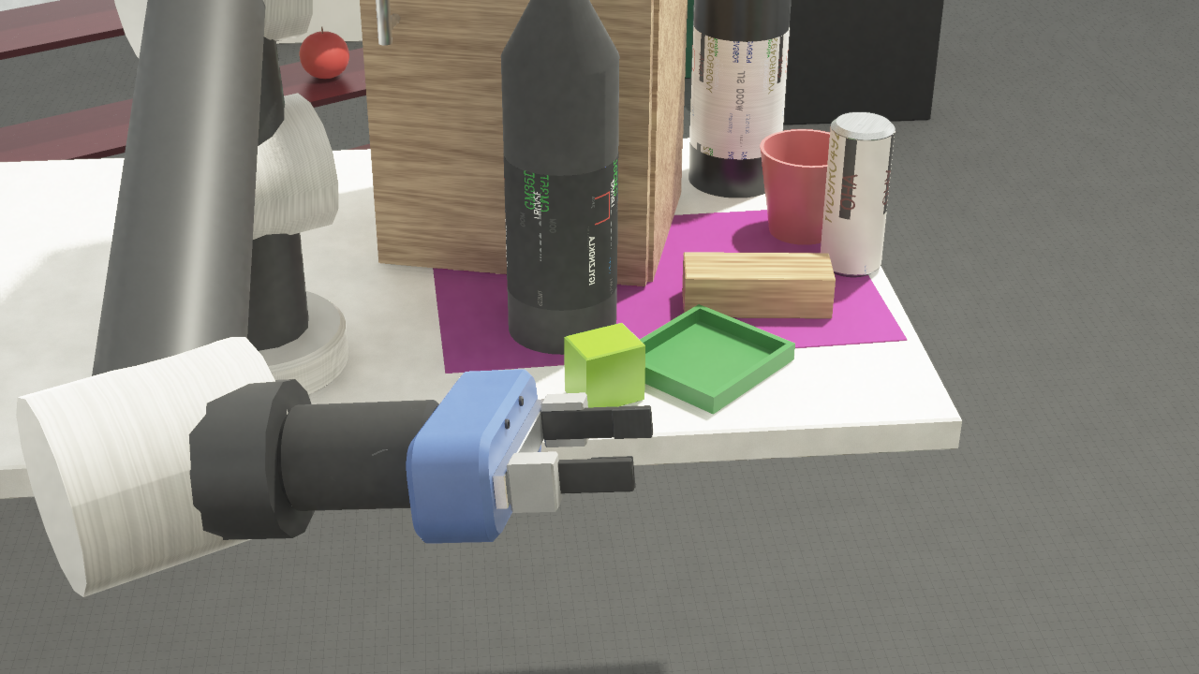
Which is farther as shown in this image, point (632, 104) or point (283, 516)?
point (632, 104)

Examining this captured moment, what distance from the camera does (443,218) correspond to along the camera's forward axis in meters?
1.381

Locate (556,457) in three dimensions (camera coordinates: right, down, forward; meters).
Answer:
(-0.019, 0.055, 0.739)

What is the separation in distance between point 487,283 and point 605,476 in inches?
26.24

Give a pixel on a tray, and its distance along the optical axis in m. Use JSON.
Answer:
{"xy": [711, 358], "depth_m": 1.278}

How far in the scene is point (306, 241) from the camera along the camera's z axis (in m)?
1.458

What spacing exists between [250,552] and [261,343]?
922 millimetres

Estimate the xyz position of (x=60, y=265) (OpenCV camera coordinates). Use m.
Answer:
(-0.470, -0.062, 1.417)

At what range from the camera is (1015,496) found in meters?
2.195

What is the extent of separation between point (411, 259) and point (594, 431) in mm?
625

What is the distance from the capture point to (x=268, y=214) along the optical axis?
1.165m

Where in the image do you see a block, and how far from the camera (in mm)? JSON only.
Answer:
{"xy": [760, 284], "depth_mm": 1322}

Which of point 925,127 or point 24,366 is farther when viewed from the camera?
point 925,127

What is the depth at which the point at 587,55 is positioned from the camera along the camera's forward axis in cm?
117.5

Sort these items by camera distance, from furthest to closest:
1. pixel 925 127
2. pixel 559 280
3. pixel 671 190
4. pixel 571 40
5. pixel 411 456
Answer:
1. pixel 925 127
2. pixel 671 190
3. pixel 559 280
4. pixel 571 40
5. pixel 411 456

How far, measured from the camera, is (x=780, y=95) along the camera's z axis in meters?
1.510

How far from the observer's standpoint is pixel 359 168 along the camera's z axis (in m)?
1.594

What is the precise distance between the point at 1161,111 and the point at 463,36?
243.6 centimetres

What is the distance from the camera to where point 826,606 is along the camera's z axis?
1.996 metres
